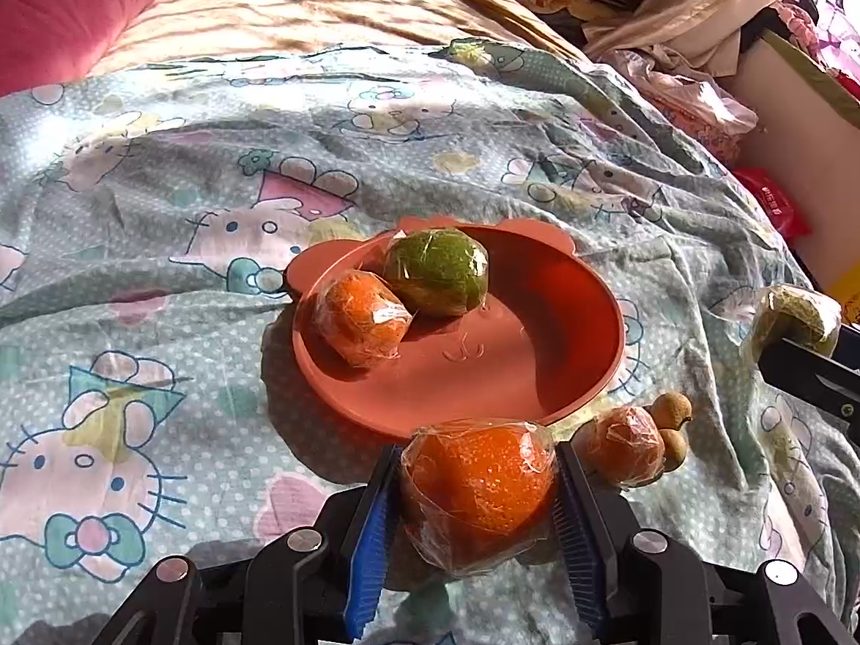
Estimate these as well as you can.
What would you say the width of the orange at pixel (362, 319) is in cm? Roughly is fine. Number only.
4
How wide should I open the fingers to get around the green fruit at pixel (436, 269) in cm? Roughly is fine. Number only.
5
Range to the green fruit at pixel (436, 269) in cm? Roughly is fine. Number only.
21
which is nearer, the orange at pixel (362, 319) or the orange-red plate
orange
